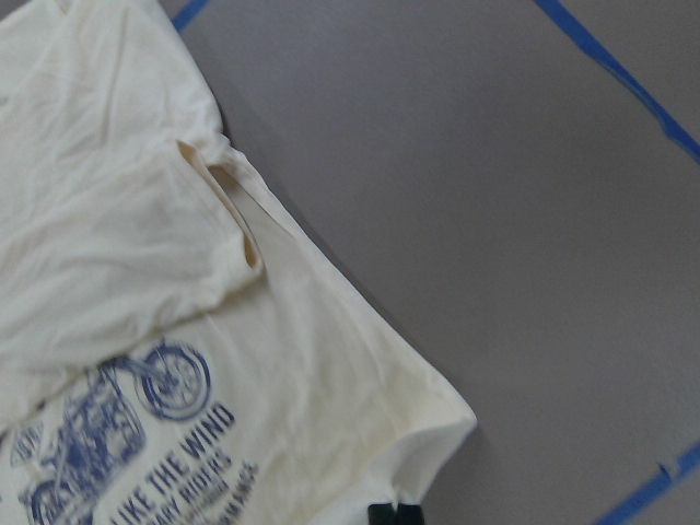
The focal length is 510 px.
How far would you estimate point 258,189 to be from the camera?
1.056ft

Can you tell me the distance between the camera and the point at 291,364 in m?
0.319

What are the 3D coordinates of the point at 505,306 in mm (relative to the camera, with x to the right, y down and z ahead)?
(91, 27, 299)

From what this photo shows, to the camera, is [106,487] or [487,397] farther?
[106,487]

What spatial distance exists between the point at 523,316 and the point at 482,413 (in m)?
0.063

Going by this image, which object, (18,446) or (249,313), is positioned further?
(18,446)

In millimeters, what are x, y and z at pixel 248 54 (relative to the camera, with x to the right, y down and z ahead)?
(-66, -132, 323)

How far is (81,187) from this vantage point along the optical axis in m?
0.339

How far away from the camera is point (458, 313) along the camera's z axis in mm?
303

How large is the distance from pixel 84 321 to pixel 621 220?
342mm

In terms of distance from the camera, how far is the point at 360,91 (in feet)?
1.023

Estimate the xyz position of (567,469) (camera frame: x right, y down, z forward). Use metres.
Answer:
(0.125, 0.122, 0.294)

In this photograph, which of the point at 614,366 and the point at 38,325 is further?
the point at 38,325

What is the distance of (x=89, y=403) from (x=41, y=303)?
0.076 meters

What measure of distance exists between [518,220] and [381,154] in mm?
91

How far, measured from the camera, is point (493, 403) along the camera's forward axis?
11.82 inches

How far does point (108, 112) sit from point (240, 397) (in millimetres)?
206

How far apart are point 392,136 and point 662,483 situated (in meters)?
0.254

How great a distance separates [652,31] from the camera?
11.21 inches

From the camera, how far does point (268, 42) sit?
0.321 metres

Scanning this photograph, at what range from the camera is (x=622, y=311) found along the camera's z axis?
289mm
